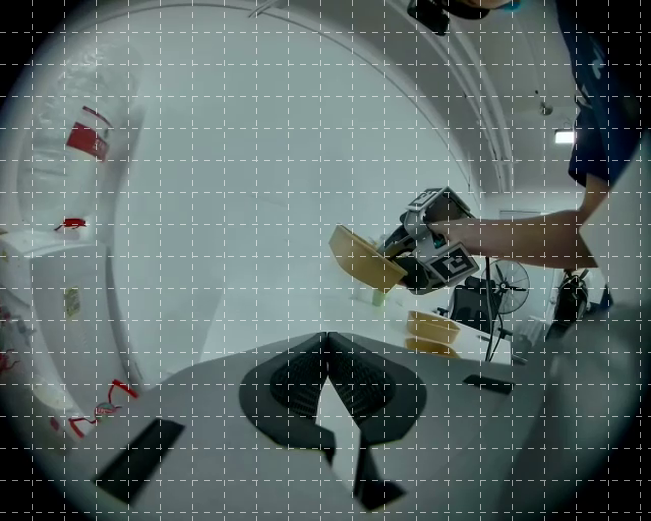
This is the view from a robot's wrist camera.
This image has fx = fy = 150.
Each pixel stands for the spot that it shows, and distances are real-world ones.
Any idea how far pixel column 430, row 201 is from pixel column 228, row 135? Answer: 0.580 m.
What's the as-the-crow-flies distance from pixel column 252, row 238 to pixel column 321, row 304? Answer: 0.323 m.
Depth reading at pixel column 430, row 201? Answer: 0.205 m.
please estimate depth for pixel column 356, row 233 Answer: 0.649 m.
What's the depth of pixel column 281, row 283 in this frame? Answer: 0.527 m.
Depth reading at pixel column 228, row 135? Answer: 0.360 m.
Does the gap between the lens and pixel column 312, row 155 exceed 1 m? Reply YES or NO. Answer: NO.
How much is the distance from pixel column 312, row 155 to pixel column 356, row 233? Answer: 0.355 m.
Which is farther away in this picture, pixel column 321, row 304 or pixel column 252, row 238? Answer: Pixel column 321, row 304.
